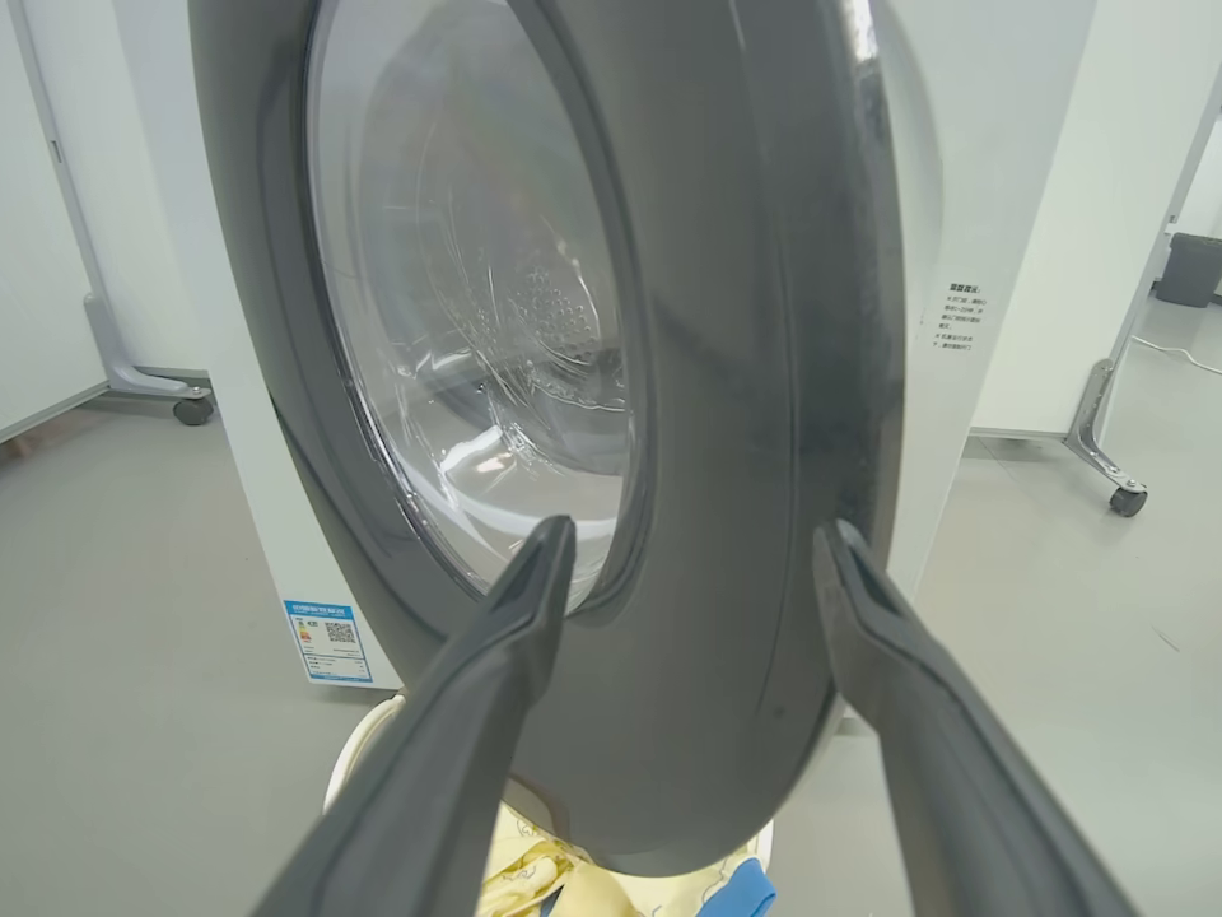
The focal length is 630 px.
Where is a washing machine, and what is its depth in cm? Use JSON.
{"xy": [625, 231], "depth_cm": 13.0}
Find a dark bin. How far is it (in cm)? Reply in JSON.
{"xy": [1197, 263], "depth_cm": 276.4}
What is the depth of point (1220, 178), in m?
2.631
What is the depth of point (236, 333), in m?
0.452
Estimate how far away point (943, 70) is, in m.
0.368
